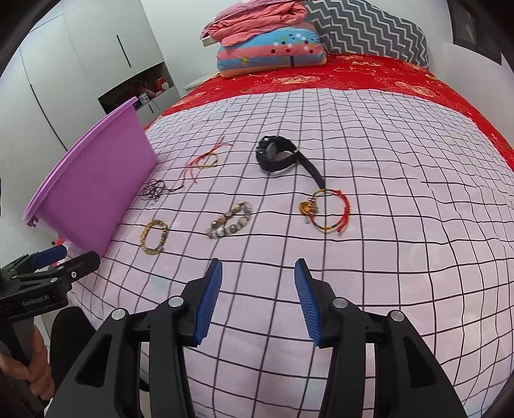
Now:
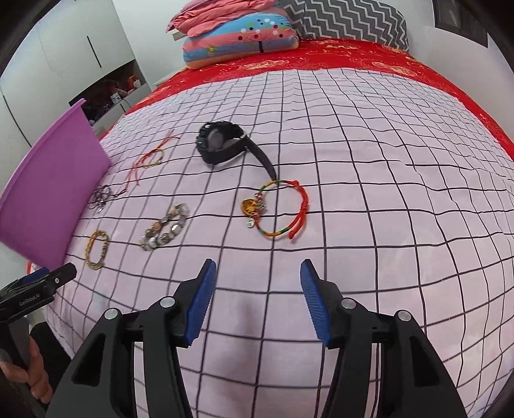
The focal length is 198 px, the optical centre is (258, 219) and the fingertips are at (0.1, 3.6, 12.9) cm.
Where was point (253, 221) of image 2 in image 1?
[309, 218]
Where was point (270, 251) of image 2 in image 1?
[323, 240]
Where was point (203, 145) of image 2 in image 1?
[263, 154]
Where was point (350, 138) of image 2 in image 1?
[379, 158]
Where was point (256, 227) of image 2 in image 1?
[312, 223]
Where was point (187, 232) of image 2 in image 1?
[253, 224]
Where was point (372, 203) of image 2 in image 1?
[395, 210]
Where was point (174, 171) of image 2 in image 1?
[232, 174]
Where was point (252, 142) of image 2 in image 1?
[303, 157]
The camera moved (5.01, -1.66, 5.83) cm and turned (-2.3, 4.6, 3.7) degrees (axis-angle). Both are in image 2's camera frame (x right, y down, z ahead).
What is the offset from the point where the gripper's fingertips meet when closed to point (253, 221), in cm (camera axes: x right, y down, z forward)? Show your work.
Match in image 1: (309, 218)
Lens distortion: small
Corrected for the turn = (309, 218) rotated by (2.3, -4.6, -3.7) degrees = (292, 207)
Shift in x = 292 - 253 = 39 px
Pixels from centre = 292 - 258 = 34 px
Depth = (focal length · move right - pixels from centre · move ahead) / shift = (198 · 5.01 - 34 · 5.83) / 39 = (991.98 - 198.22) / 39 = 793.76 / 39 = 20.4 cm
Right of the camera = (x - centre x) · depth / focal length = (253 - 258) · 20.4 / 198 = -0.5 cm
Down from the camera = (y - centre y) · depth / focal length = (221 - 219) · 20.4 / 198 = 0.2 cm
Offset = (right, down, depth) - fingertips = (-0.5, 0.2, 20.4) - (0.1, 3.6, 12.9) = (-0.6, -3.4, 7.5) cm
If I closed now, would that point be between the fingertips? no
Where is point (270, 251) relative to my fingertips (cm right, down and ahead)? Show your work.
Match in image 1: (323, 240)
Lens distortion: too large to triangulate
Depth by eye ≈ 17.5 cm
Right of the camera = (x - centre x) · depth / focal length = (270 - 258) · 17.5 / 198 = 1.1 cm
Down from the camera = (y - centre y) · depth / focal length = (251 - 219) · 17.5 / 198 = 2.8 cm
Offset = (right, down, depth) - fingertips = (1.1, 2.8, 17.5) - (0.1, 3.6, 12.9) = (1.0, -0.8, 4.6) cm
If I closed now, would that point be between the fingertips? no
